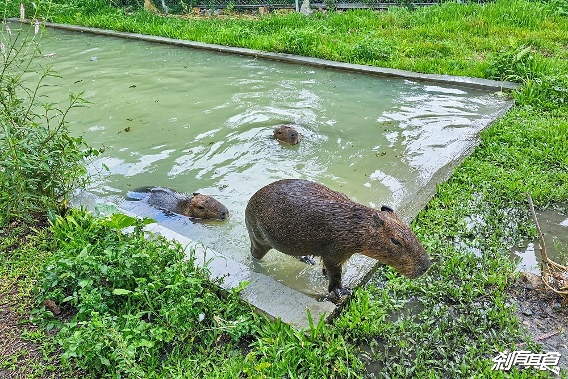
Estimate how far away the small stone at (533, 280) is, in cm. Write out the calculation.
Endpoints: (524, 271), (539, 287)
Physical span ~ 16.5 cm
Apparent span = sqrt((539 - 524)**2 + (287 - 271)**2) = 22 px
Focal length ~ 400 px
Depth = focal length * physical span / apparent span = 400 * 16.5 / 22 = 300.0 cm
